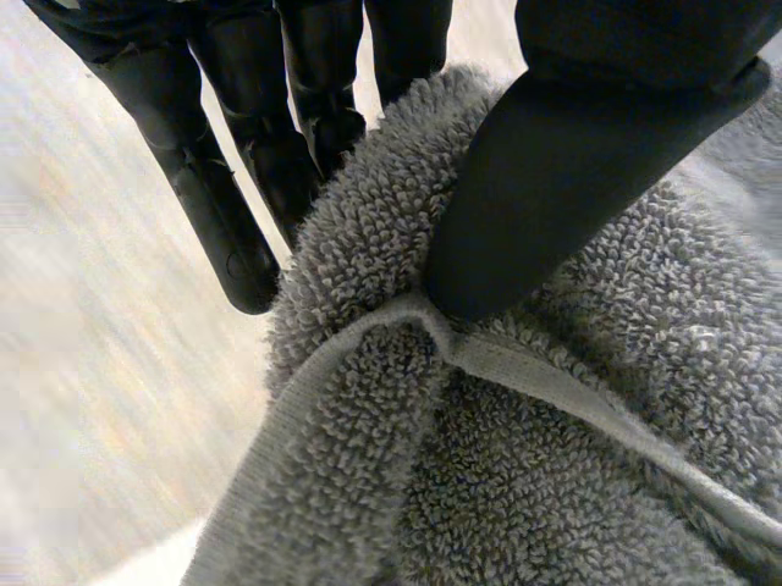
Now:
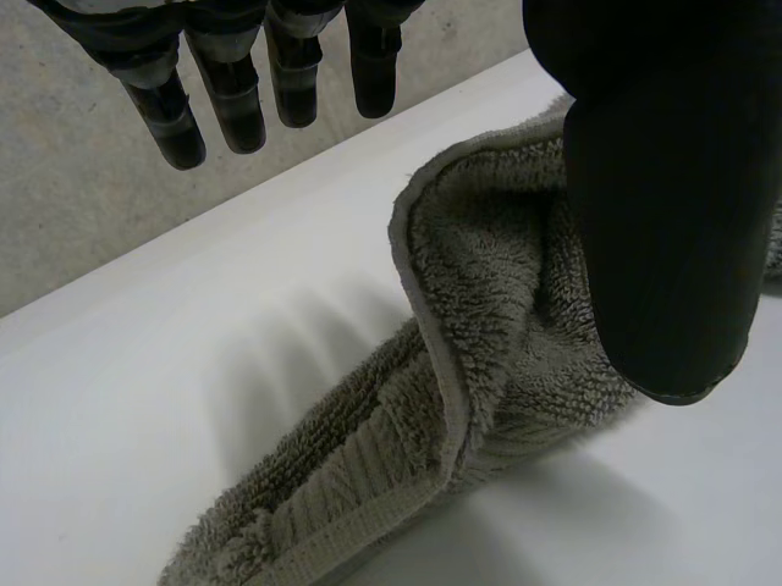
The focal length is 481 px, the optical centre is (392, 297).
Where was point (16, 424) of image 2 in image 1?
out of view
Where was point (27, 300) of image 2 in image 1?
out of view
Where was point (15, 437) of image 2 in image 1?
out of view
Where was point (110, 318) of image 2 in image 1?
out of view
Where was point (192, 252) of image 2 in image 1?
out of view
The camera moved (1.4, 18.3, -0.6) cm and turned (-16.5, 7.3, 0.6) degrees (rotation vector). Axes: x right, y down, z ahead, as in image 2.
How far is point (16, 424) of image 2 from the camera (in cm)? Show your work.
Same point in image 1: out of view, so can't triangulate
Estimated depth ~ 29.0 cm
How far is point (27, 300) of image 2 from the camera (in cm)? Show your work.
Same point in image 1: out of view, so can't triangulate
Estimated depth ~ 53.8 cm
